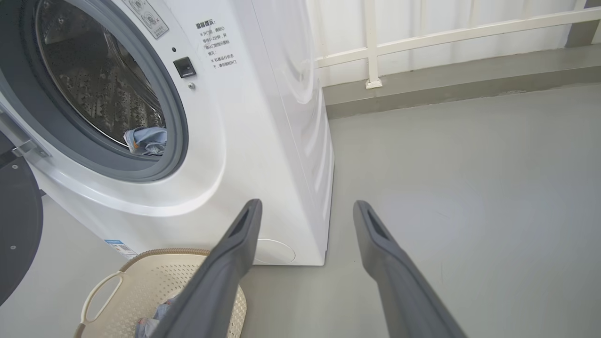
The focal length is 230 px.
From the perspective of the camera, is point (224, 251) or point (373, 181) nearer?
point (224, 251)

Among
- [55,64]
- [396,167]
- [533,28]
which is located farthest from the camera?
[533,28]

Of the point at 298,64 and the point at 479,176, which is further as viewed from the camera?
the point at 479,176

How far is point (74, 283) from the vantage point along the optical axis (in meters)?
0.69

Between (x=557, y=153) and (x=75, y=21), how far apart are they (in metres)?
1.24

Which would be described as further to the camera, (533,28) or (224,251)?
(533,28)

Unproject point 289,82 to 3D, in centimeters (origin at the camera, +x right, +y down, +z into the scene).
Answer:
(-1.6, -13.4, 35.8)

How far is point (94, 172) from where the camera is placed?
45.0 cm

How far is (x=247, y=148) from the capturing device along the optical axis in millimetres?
325

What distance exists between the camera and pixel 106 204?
482 mm

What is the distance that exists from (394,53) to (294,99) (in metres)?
0.90

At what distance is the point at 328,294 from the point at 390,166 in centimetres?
43.3

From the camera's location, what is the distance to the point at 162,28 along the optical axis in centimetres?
25.6

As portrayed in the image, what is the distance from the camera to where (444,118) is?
2.770ft

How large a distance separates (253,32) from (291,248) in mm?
387

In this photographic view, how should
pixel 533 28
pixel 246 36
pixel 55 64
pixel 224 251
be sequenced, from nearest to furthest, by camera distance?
1. pixel 224 251
2. pixel 246 36
3. pixel 55 64
4. pixel 533 28

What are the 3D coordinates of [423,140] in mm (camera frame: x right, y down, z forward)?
(421, -99, 785)

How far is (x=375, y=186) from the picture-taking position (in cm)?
67.9

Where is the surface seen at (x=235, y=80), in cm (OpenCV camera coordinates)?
(-7.5, -10.2, 26.4)

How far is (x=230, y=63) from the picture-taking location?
0.828 feet

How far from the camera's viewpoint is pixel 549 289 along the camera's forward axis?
0.37 m

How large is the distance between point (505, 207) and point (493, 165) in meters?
0.15

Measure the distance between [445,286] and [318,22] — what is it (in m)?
0.99
